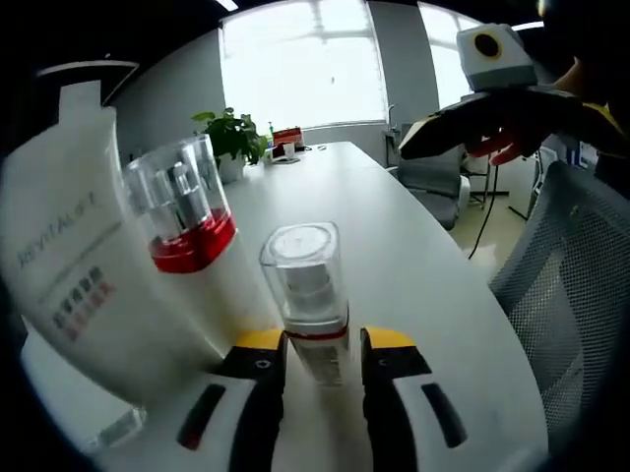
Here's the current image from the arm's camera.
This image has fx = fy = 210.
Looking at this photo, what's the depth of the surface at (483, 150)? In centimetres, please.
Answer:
13.9 centimetres.
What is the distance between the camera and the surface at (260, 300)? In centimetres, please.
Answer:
11.1 centimetres.
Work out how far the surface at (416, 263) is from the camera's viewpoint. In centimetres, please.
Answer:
23.1 centimetres.
